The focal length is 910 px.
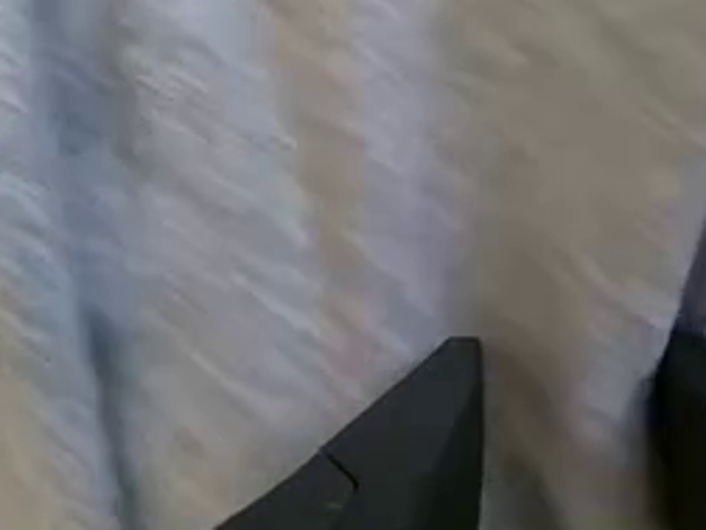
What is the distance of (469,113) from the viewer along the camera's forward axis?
0.353 ft

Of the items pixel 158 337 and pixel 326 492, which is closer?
pixel 326 492

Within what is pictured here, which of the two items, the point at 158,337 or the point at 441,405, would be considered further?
the point at 158,337

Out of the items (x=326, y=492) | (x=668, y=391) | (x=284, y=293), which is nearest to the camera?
(x=326, y=492)

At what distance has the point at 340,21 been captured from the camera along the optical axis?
0.113m

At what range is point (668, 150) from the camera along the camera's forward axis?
95 millimetres

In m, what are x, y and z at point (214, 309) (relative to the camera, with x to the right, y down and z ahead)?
(-0.018, 0.006, 0.126)

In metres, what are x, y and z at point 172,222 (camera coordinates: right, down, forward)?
(-0.024, -0.006, 0.127)

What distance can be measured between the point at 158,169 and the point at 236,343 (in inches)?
1.02

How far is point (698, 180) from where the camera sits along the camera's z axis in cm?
9.4

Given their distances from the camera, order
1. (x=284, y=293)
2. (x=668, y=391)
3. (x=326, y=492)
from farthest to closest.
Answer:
(x=284, y=293) → (x=668, y=391) → (x=326, y=492)

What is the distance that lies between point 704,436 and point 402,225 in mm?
45

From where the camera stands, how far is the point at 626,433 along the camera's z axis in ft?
0.334

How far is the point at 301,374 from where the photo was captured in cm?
12.1

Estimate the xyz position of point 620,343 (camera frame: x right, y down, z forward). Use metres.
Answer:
(0.030, 0.009, 0.100)

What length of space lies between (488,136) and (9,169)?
6.7 cm

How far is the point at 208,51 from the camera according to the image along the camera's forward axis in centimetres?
12.1

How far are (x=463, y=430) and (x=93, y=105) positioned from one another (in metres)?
0.075

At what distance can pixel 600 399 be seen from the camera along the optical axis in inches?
4.03

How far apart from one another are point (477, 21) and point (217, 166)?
0.040 metres

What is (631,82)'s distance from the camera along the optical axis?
9.7 cm
